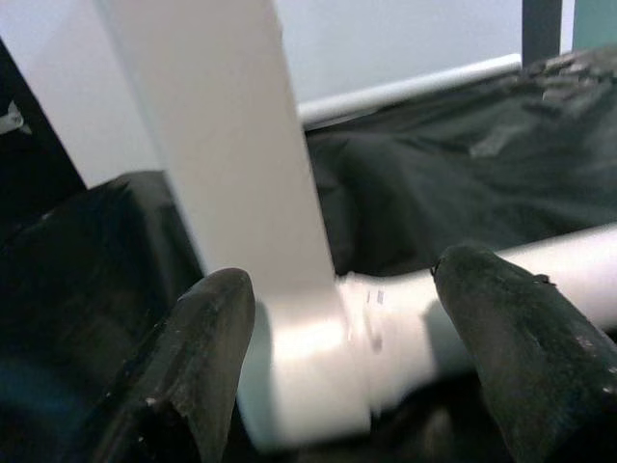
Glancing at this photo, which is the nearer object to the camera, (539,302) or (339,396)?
(539,302)

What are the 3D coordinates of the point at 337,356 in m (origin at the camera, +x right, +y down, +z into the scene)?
(0.008, 0.037, 0.116)

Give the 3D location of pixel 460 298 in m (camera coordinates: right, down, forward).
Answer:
(0.035, 0.016, 0.091)

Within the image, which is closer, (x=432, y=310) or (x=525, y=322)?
(x=525, y=322)

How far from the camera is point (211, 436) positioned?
0.224 ft

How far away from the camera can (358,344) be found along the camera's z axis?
0.388ft

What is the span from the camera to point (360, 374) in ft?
0.381

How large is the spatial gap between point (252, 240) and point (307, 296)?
0.084 feet

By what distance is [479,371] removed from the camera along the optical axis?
86mm

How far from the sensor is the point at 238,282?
0.094m

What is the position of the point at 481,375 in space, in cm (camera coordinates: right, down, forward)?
(3.7, 3.2, 8.5)

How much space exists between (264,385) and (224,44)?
0.093 meters

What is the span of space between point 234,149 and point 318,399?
0.248 feet

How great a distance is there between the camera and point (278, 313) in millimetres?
122

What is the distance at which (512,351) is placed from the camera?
0.228 feet

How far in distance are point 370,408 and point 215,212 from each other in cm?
7.4

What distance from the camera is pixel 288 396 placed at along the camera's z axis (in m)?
0.113

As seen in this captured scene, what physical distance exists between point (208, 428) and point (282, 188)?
0.065m

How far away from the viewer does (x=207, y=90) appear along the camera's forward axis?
10.2 centimetres

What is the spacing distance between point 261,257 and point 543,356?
78 mm

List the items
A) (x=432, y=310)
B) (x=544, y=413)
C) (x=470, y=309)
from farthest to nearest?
(x=432, y=310), (x=470, y=309), (x=544, y=413)

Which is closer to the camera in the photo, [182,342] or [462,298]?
[182,342]

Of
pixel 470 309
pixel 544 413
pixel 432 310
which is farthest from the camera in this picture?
pixel 432 310
